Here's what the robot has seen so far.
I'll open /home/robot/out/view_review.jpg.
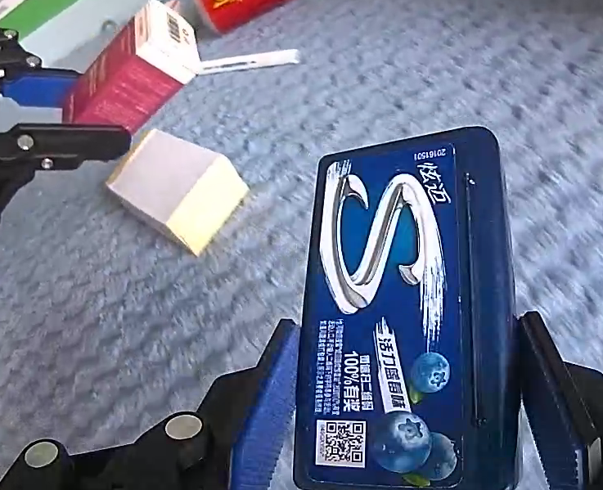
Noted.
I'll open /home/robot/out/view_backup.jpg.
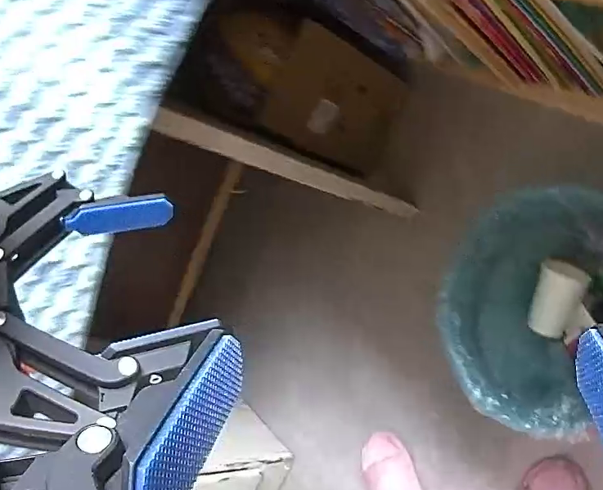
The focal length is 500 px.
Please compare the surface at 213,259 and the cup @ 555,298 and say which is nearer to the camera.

the cup @ 555,298

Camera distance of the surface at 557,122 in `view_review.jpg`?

0.264m

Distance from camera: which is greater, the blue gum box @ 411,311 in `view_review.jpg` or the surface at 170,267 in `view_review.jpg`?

the surface at 170,267 in `view_review.jpg`

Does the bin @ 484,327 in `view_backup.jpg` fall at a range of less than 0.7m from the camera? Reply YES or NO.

YES

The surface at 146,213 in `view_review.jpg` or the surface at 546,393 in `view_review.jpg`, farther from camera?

the surface at 146,213 in `view_review.jpg`

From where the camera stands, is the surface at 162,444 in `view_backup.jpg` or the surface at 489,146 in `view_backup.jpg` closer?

the surface at 162,444 in `view_backup.jpg`

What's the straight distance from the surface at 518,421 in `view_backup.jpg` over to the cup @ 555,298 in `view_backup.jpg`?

0.210m

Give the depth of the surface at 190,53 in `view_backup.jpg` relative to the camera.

0.793m

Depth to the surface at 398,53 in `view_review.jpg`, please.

0.356m

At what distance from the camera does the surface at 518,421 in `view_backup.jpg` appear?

0.424m

